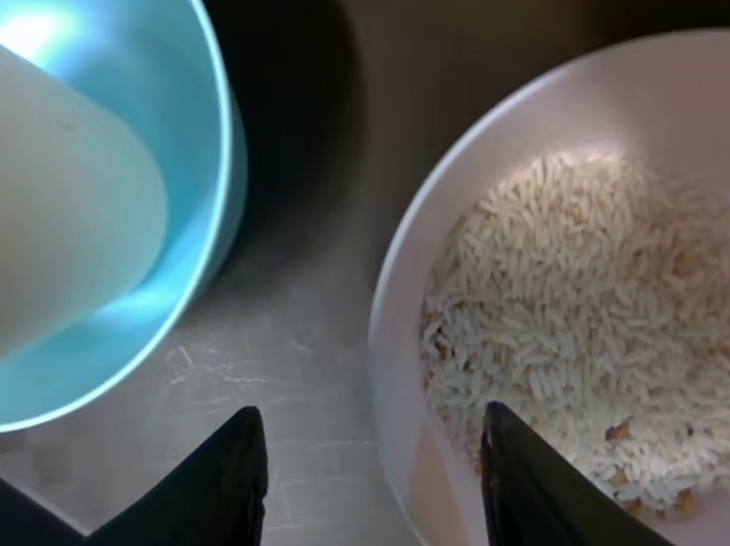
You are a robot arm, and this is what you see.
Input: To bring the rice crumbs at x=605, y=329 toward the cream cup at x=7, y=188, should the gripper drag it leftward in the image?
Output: yes
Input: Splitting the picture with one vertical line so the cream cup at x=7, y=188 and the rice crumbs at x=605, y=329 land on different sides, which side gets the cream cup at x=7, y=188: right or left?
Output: left
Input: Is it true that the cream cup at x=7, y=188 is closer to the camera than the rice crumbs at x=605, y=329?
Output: yes
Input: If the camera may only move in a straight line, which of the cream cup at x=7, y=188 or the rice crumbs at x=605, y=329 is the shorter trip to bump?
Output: the cream cup
